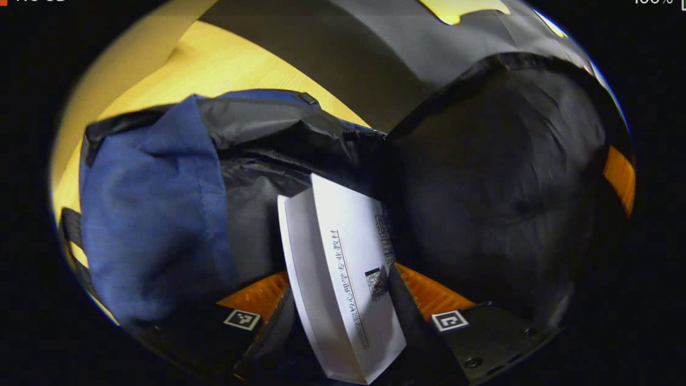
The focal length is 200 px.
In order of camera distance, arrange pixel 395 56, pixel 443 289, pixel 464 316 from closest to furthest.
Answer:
1. pixel 464 316
2. pixel 443 289
3. pixel 395 56

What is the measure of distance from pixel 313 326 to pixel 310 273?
3.9 cm

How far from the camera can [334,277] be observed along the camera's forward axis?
0.295ft

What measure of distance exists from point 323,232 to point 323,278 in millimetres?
27

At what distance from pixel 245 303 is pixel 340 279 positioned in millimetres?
53

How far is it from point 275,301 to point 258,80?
0.306 meters

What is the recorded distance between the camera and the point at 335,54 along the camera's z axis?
0.249 meters

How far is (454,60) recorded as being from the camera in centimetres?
23.2

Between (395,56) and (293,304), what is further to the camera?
(395,56)

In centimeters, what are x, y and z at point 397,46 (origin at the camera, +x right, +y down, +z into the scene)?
(8.7, -27.5, 22.9)

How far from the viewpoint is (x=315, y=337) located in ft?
0.272

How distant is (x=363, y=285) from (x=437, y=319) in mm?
52

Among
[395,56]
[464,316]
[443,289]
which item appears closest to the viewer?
[464,316]

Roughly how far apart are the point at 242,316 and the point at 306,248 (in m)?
0.054

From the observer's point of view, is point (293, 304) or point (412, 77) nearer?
point (293, 304)

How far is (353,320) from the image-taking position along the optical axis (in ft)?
0.275

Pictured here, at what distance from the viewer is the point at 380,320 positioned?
0.099 m

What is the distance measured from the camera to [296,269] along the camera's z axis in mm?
102

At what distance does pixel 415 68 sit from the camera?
0.837ft

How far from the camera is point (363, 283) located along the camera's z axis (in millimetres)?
105

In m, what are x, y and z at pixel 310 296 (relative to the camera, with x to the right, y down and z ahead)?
(-0.018, 0.065, 0.093)

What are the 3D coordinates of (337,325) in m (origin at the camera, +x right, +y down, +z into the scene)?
(-0.004, 0.078, 0.080)
